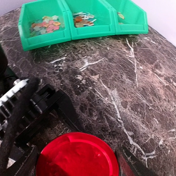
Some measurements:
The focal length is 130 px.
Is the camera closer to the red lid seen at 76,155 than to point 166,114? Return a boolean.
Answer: True
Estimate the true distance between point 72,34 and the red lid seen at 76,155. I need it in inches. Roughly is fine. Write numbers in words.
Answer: Eleven inches.
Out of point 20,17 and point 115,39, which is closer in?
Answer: Point 20,17.
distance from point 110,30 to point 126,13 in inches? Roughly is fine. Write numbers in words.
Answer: Seven inches.
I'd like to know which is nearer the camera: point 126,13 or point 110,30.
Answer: Point 110,30.
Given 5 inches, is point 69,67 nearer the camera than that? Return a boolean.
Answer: False
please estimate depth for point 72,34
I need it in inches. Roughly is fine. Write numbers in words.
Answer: Eleven inches.
